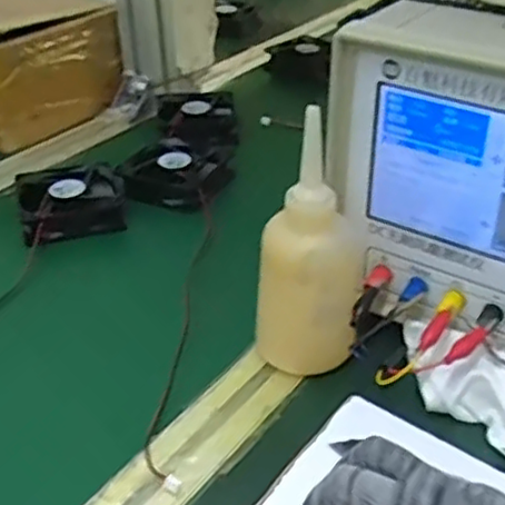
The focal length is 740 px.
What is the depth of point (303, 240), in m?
0.41
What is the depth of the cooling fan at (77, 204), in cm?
60.9
